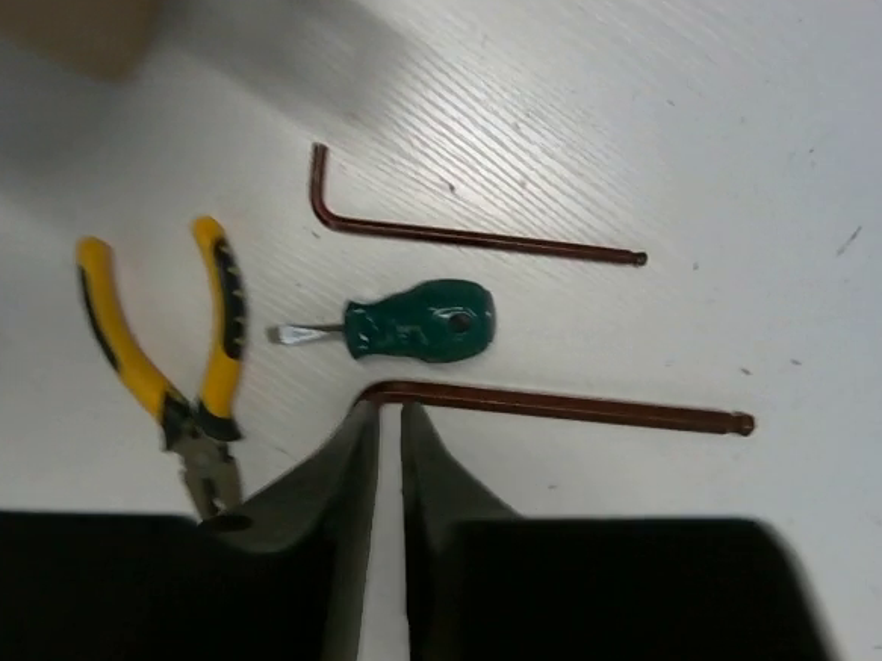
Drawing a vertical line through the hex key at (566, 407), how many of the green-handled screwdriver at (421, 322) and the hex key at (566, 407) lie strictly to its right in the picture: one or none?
none

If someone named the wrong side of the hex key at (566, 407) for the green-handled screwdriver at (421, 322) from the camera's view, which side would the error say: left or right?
right

